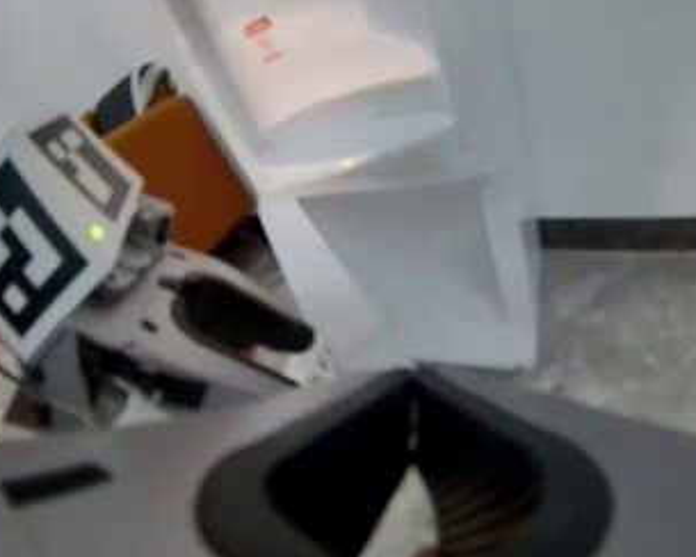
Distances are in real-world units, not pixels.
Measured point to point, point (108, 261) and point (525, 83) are 539 millimeters apart.
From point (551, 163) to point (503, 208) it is 267 millimeters.
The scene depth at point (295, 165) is 315 millimeters.
